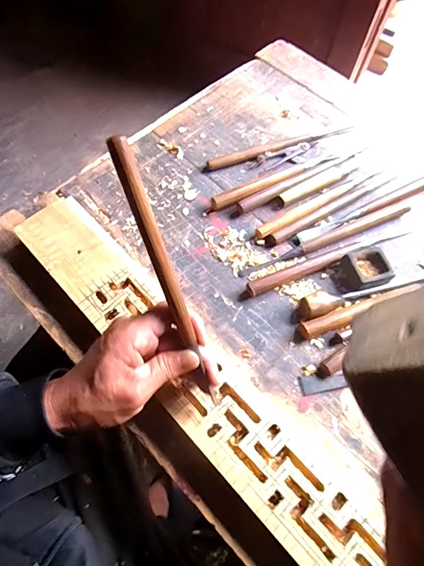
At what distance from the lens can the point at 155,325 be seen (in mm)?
313

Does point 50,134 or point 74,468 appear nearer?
point 74,468

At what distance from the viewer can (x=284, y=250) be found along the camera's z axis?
489 mm

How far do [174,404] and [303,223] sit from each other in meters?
0.287

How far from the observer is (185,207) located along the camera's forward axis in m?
0.516

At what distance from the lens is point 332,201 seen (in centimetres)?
51.9

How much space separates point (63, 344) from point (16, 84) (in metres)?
1.243

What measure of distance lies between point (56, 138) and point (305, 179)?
3.241 ft

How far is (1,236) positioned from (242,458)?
399 millimetres

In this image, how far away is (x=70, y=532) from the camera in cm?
37.1

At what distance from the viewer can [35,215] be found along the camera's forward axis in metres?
0.460

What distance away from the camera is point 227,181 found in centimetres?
54.7

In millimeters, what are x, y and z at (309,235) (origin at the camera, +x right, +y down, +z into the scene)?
(130, -63, 496)

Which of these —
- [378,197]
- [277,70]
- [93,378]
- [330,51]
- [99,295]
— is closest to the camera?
[93,378]

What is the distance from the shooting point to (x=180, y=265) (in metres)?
0.477

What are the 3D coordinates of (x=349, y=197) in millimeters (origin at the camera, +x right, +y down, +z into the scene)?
(194, -119, 525)

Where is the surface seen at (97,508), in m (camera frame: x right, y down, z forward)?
(-0.137, 0.268, 0.446)

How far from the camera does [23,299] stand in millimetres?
450

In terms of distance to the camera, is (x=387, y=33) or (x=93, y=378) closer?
(x=93, y=378)

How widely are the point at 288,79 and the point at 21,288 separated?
1.784ft

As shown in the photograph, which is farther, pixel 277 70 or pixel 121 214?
pixel 277 70

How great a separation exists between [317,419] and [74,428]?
244 millimetres

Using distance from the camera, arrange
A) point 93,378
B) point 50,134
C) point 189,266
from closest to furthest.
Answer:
point 93,378 < point 189,266 < point 50,134
